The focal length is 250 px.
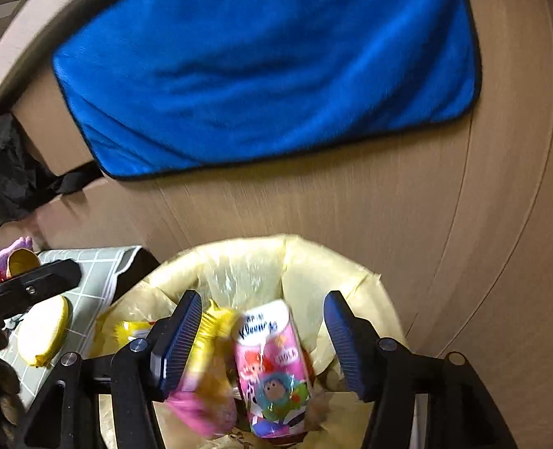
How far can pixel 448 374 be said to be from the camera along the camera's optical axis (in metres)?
0.06

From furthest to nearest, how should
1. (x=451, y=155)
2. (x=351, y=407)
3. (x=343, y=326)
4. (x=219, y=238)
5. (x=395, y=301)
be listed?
(x=395, y=301), (x=219, y=238), (x=451, y=155), (x=351, y=407), (x=343, y=326)

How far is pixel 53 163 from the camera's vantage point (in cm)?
21.5

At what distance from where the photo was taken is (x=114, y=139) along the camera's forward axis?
18.4 centimetres

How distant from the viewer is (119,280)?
0.771 feet

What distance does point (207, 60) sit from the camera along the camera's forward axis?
5.72 inches

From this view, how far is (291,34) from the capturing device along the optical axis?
0.13m

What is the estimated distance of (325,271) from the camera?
19.3 cm

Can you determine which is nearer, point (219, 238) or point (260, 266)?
point (260, 266)

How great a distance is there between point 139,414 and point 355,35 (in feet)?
0.69

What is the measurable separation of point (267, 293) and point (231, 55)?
0.659 feet

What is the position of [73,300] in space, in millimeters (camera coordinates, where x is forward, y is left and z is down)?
(224, 247, 93)

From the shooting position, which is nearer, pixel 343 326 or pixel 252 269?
pixel 343 326

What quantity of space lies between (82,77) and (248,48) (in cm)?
15.1

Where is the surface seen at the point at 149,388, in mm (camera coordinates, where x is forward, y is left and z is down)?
(56, 37, 49)

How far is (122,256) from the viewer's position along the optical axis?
0.836 ft

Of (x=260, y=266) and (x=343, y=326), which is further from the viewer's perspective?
(x=260, y=266)

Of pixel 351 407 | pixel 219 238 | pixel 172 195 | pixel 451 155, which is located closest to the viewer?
pixel 351 407

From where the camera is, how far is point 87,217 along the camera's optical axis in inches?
10.54

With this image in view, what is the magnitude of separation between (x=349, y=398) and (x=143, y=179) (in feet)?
0.81

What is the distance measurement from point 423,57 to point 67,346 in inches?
16.21

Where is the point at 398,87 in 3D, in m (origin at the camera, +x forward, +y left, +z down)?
(0.144, -0.087, -0.097)

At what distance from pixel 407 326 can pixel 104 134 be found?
501 millimetres
